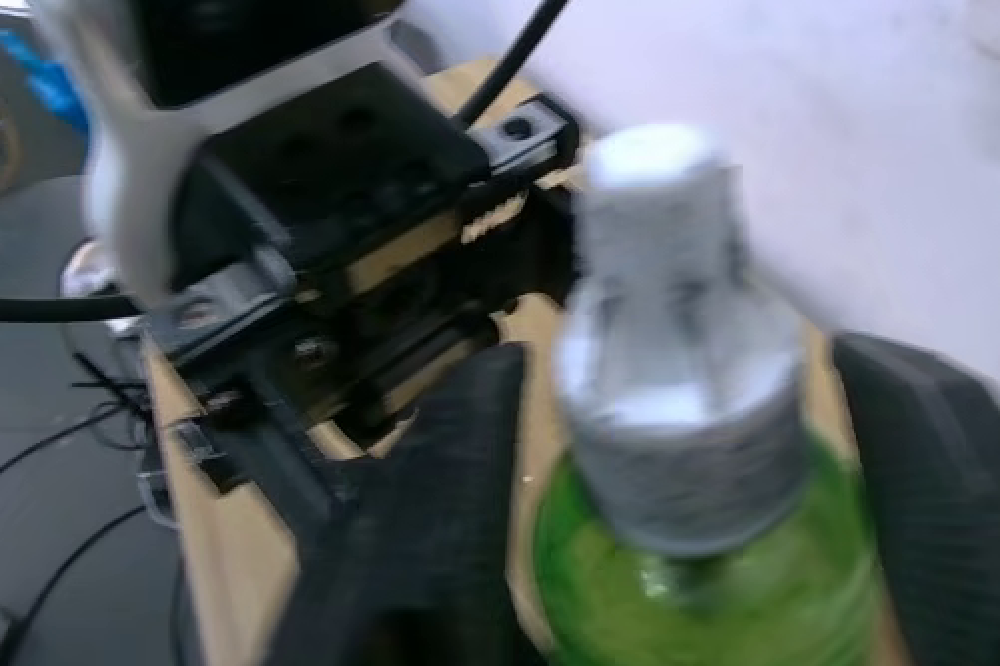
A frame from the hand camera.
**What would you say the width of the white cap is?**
My estimate is 1.1 inches.

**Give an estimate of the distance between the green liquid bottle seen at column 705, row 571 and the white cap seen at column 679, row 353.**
It's about 1.2 inches.

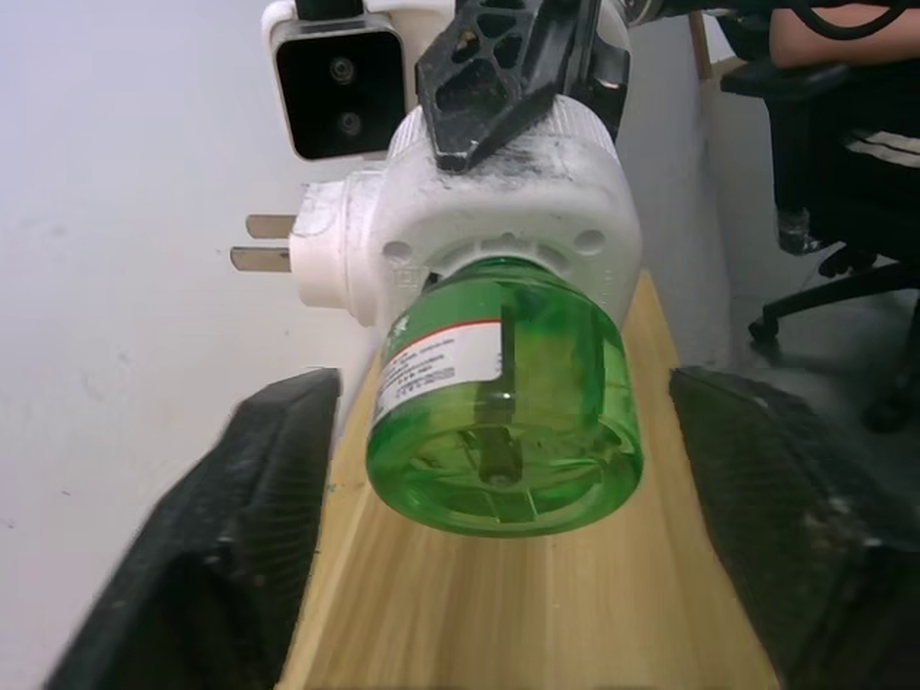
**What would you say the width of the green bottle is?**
My estimate is 1.6 inches.

